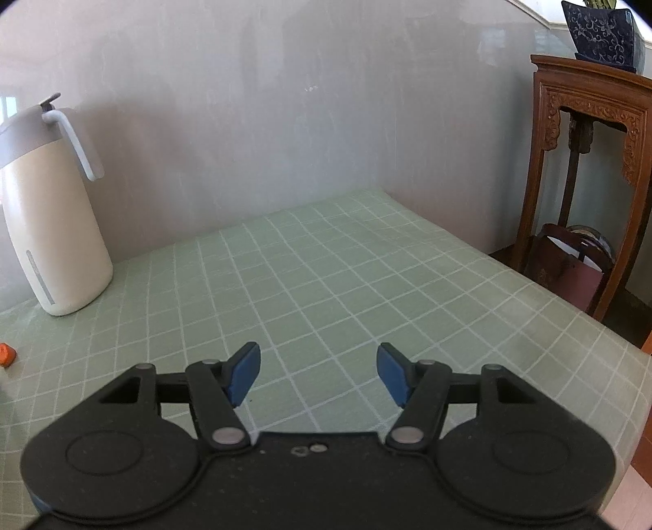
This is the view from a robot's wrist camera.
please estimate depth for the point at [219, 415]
approximately 6.4cm
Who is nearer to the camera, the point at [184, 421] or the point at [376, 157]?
the point at [184, 421]
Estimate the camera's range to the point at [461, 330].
approximately 22.8cm
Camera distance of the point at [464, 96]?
approximately 52.3cm
